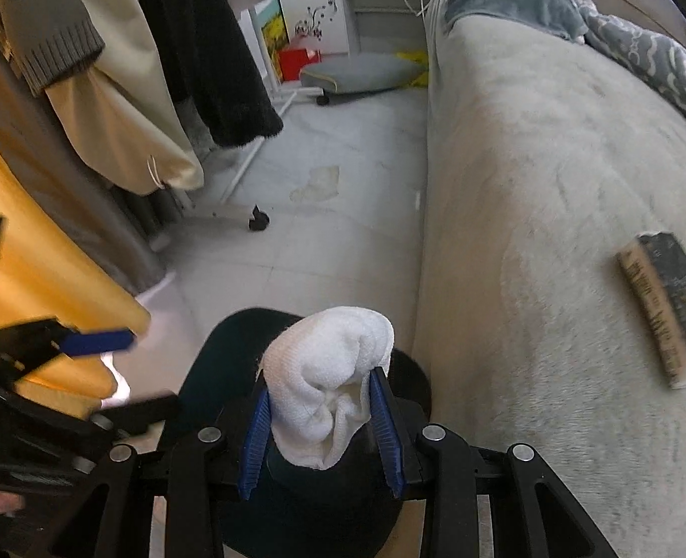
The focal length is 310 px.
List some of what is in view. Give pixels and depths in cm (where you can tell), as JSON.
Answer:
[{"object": "cloth", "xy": [336, 384], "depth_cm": 10.5}, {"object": "orange curtain", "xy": [34, 246]}, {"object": "bin", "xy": [221, 353], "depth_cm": 27.9}, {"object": "wheeled rack", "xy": [258, 221], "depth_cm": 69.0}, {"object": "grey cushion", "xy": [356, 71], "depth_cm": 98.8}, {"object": "dark book", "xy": [666, 299]}]

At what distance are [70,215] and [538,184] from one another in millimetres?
668

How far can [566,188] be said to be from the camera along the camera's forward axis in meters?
0.146

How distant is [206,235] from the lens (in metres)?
0.732

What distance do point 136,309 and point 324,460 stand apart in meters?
0.649

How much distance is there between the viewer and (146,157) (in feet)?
1.196

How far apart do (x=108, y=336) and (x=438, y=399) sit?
233 mm

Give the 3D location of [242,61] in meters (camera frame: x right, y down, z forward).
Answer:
(-0.134, -0.312, 0.337)

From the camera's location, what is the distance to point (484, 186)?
215 millimetres

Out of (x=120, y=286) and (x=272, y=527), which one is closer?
(x=272, y=527)

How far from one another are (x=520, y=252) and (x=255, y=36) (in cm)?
122.7

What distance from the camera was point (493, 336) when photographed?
0.463 ft

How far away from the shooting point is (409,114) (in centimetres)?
94.9

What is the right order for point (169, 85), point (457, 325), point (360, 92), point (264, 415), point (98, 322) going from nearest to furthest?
point (264, 415) → point (457, 325) → point (169, 85) → point (98, 322) → point (360, 92)

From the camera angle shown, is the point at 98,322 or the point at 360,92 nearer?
the point at 98,322

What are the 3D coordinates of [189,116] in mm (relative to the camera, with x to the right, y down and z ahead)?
(-274, -304, 454)

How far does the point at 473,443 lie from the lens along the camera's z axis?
119 millimetres

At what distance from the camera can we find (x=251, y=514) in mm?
240
